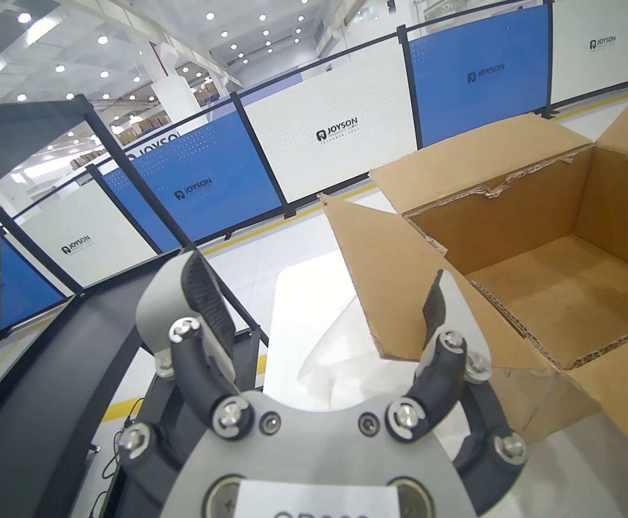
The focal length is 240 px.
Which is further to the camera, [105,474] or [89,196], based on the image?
[89,196]

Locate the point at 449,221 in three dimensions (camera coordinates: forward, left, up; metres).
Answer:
(0.330, -0.183, 0.053)

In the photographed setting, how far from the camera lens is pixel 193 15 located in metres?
3.594

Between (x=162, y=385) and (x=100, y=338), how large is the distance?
486mm

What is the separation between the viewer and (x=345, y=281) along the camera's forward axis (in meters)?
0.496

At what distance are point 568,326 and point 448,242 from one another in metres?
0.183

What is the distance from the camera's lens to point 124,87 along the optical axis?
3.255 meters

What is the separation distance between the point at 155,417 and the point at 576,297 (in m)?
0.460

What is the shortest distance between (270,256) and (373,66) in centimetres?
183.2

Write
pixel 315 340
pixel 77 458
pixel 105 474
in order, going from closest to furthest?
1. pixel 77 458
2. pixel 315 340
3. pixel 105 474

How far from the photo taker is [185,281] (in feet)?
0.302

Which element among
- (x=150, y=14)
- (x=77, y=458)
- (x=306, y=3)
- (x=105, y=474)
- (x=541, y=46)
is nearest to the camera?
(x=77, y=458)

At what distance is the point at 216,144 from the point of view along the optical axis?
2065mm

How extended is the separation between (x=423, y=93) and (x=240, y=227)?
7.228 ft

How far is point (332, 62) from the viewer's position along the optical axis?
2127mm

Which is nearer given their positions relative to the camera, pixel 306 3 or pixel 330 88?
pixel 330 88

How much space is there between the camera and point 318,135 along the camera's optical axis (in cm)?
215.1

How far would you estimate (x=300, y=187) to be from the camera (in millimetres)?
2392

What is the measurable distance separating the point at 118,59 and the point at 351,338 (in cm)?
507.4

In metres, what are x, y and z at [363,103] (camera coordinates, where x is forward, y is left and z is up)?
(2.057, -0.379, 1.392)

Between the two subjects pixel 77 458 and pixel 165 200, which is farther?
pixel 165 200

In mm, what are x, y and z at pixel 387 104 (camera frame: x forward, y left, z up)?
(2085, -603, 1405)

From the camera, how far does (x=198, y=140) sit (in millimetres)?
2026
